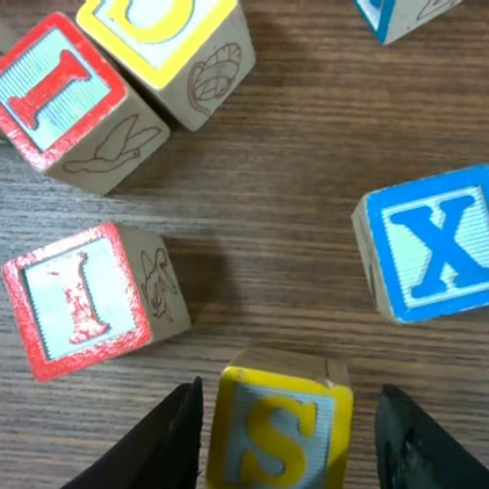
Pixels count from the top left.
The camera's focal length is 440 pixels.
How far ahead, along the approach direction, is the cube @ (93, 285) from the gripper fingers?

1.6 centimetres.

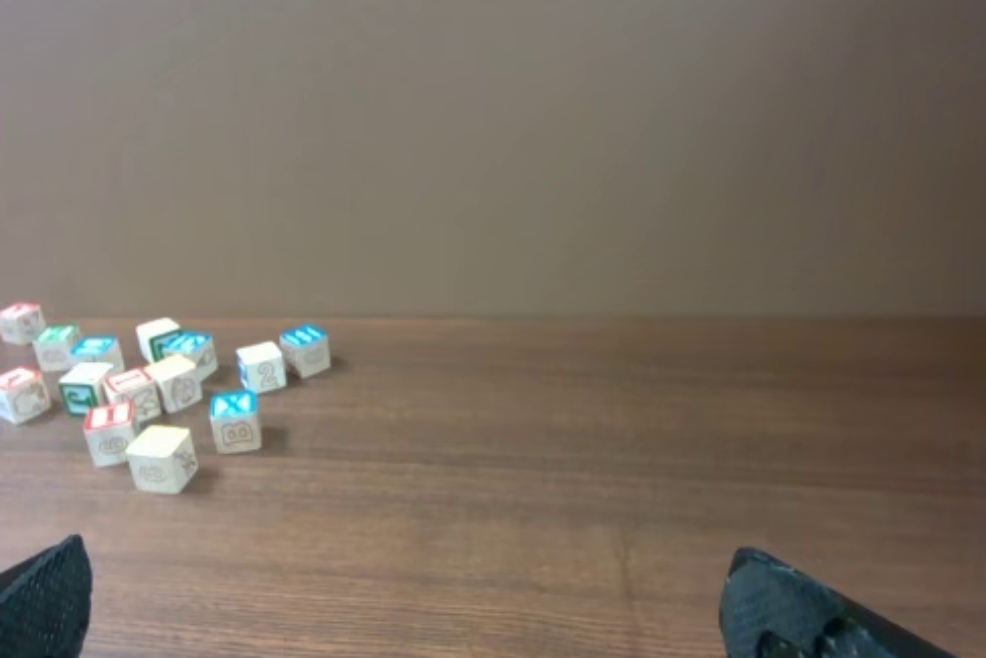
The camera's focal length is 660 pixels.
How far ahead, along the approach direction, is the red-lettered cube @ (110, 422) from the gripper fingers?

30.0 centimetres.

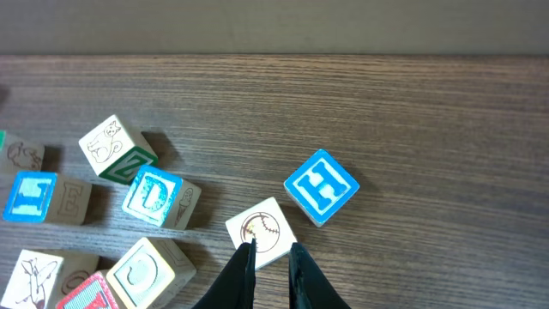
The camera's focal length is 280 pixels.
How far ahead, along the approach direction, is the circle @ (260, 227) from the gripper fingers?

4.4 centimetres.

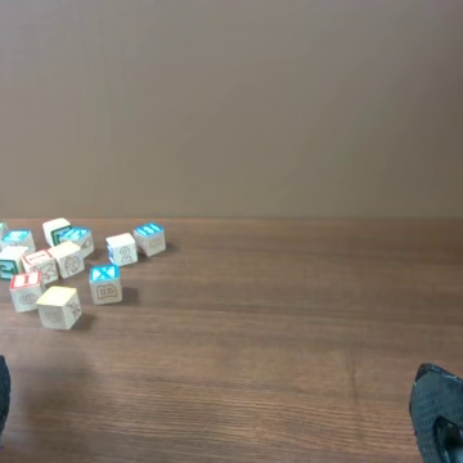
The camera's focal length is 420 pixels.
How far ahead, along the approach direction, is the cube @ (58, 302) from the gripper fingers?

26.3 centimetres.

